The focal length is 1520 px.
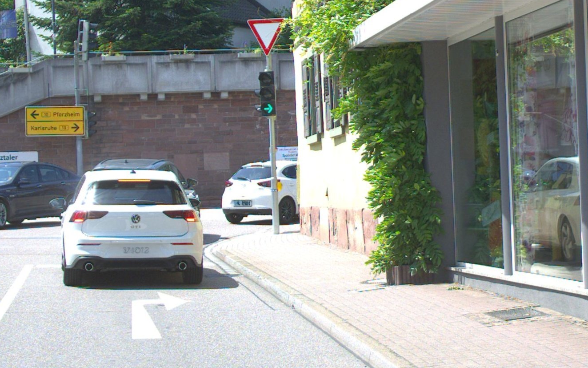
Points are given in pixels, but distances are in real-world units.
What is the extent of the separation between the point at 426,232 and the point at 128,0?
45230 mm

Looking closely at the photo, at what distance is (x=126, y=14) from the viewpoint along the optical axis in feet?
196

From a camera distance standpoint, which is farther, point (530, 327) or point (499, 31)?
point (499, 31)

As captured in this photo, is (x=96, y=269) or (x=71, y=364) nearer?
(x=71, y=364)

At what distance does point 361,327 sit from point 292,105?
41.5 meters

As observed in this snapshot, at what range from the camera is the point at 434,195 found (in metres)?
16.3

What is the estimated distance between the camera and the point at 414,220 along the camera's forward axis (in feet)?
53.5

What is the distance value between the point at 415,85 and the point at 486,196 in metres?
1.41

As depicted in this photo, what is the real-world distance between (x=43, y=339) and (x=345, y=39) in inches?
198

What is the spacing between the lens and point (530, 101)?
13982 millimetres

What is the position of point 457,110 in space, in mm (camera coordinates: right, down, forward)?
(1749, -784, 16294)

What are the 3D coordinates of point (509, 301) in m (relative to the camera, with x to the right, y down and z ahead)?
(1.94, 1.06, 13.68)

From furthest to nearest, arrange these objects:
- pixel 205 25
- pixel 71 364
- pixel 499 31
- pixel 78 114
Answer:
1. pixel 205 25
2. pixel 78 114
3. pixel 499 31
4. pixel 71 364

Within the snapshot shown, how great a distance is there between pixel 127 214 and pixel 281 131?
36061 millimetres

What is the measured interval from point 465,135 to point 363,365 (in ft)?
17.2

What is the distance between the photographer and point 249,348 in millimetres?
12643

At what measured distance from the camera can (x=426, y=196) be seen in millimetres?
16270

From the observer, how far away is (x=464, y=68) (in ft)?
53.6

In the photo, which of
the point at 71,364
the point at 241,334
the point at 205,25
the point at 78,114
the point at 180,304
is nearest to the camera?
the point at 71,364

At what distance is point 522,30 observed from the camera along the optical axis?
1405 centimetres

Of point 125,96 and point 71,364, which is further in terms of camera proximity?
point 125,96

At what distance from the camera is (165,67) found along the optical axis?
53.3m

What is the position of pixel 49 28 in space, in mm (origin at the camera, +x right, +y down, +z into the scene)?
(-11048, -6971, 69168)
